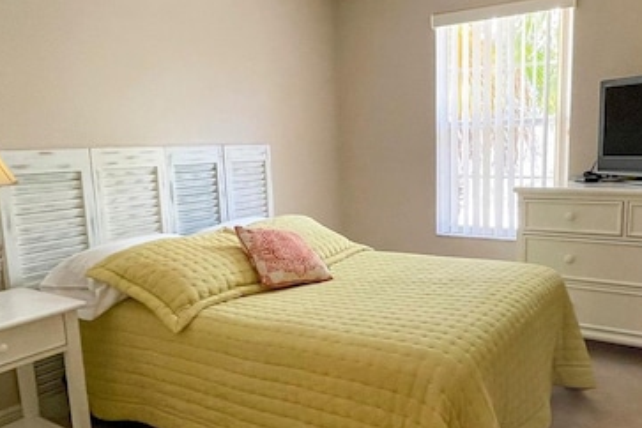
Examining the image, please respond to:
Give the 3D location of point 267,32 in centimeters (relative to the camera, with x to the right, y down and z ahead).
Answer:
(-35, -121, 351)

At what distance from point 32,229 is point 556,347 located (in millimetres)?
2337

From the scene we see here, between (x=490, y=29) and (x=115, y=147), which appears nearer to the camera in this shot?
(x=115, y=147)

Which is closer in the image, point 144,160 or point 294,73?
point 144,160

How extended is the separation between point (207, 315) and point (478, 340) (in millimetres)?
959

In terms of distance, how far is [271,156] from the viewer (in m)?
3.56

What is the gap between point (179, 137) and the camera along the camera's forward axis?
2966mm

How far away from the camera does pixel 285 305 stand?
1945mm

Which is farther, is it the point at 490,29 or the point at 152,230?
the point at 490,29

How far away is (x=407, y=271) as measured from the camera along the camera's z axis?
235cm

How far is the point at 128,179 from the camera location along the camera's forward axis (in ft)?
8.78

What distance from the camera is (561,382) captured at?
2.25 metres

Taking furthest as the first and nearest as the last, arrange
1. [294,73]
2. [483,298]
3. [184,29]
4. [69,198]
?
[294,73], [184,29], [69,198], [483,298]

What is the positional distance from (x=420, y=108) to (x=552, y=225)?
1.41 m

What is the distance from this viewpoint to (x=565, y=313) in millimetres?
2227

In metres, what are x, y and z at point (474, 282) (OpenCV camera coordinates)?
(0.63, 0.28, 2.07)

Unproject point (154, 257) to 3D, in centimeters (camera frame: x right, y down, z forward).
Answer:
(-66, 18, 214)

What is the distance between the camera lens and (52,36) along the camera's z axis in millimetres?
2411

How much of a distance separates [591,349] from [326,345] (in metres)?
2.09

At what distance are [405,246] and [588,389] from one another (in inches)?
73.0

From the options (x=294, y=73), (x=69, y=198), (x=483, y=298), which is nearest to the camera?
(x=483, y=298)

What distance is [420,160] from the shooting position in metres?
3.86

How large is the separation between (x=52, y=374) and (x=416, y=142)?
107 inches
